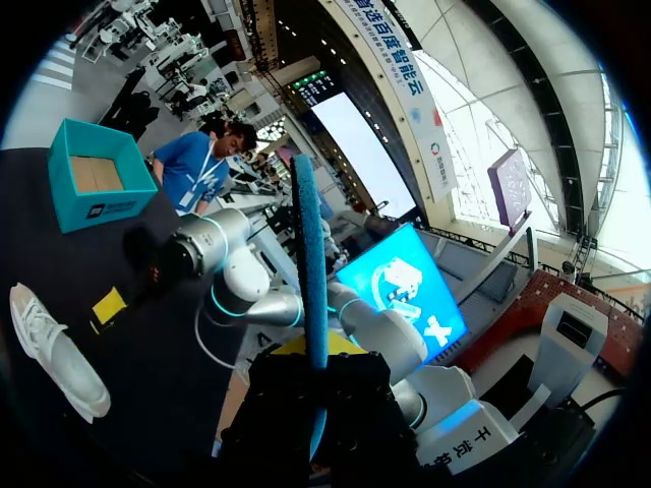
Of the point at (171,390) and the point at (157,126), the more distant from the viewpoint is the point at (157,126).
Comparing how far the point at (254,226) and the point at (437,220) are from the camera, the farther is the point at (437,220).
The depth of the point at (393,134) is 21 feet.
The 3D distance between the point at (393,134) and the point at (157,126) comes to 23 feet.
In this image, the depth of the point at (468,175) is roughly 19 feet.
